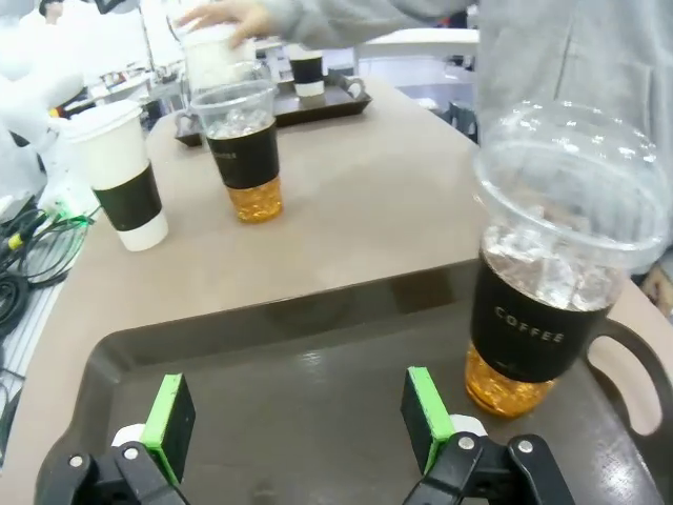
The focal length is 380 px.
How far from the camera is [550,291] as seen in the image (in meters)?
0.139

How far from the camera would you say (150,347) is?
0.889ft

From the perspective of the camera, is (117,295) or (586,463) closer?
(586,463)

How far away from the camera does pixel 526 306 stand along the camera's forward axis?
14.8cm

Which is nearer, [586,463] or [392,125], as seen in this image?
[586,463]

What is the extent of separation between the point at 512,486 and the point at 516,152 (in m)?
0.124

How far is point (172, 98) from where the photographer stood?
89.57 inches

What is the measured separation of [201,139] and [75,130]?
35.9cm

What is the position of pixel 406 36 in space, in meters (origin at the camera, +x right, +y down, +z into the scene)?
(0.386, -1.251, 1.845)

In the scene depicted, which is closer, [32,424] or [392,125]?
[32,424]

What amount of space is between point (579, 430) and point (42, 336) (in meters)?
0.482

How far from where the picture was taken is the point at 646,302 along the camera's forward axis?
10.57 inches

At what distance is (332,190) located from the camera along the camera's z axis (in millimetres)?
467

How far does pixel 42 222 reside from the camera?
2.242 ft

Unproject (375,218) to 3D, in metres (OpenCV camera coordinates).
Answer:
(0.042, -0.046, 0.410)

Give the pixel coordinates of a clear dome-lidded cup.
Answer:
[245,148]

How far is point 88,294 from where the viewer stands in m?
0.356

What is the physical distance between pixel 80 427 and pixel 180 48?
2.835 meters
